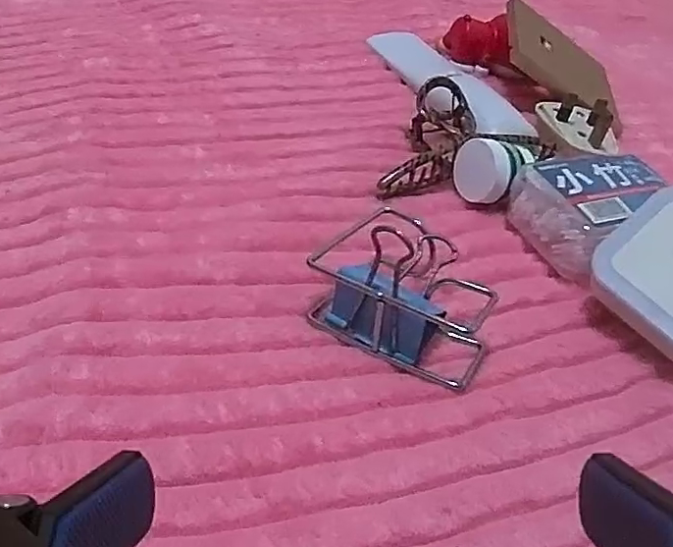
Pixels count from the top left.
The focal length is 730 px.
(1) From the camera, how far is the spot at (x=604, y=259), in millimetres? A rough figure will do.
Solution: 281
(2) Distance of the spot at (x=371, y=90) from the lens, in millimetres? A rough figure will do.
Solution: 422
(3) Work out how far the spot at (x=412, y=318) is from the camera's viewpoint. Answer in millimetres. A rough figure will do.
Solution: 262
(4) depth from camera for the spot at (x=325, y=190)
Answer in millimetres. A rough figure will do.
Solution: 340
